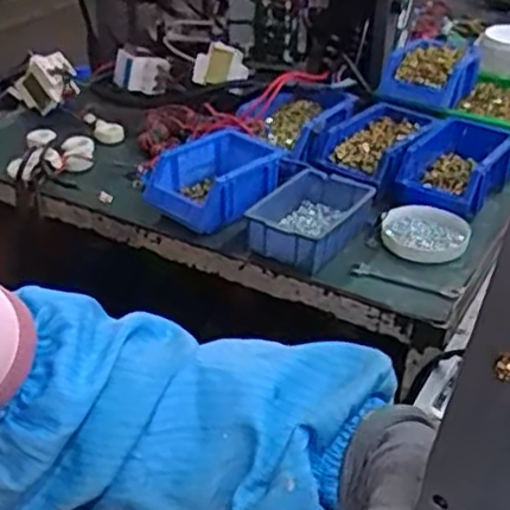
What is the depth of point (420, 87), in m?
1.138
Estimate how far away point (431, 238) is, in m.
0.927
